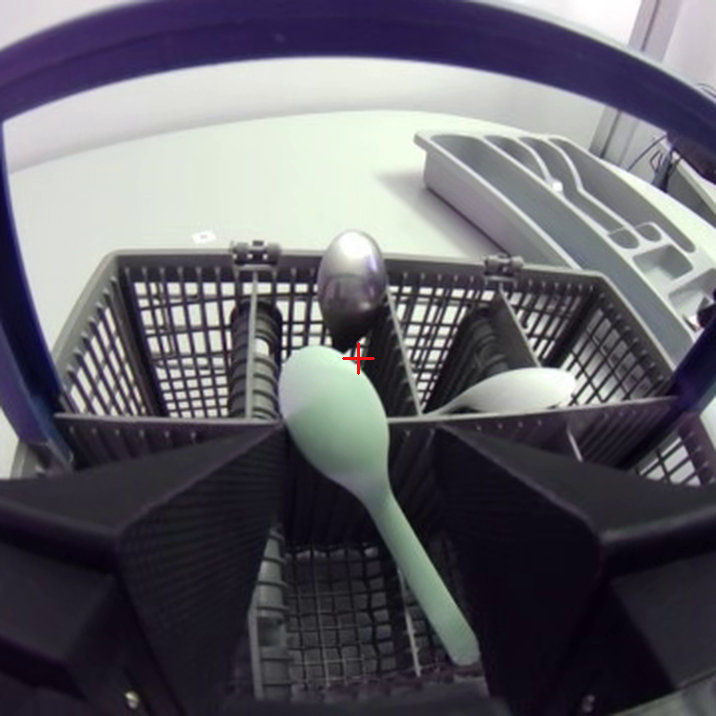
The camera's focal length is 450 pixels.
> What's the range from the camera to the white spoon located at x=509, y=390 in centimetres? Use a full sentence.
The scene depth at the white spoon located at x=509, y=390 is 15.0 centimetres.
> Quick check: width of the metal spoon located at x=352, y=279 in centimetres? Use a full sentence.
The width of the metal spoon located at x=352, y=279 is 2.6 centimetres.
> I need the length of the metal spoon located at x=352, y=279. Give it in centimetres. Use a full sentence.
From one end to the other, the metal spoon located at x=352, y=279 is roughly 4.5 centimetres.
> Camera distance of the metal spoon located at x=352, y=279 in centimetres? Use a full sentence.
The metal spoon located at x=352, y=279 sits 16.4 centimetres from the camera.
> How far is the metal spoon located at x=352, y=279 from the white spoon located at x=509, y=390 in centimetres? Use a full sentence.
Measured point to point, the metal spoon located at x=352, y=279 and the white spoon located at x=509, y=390 are 6.9 centimetres apart.
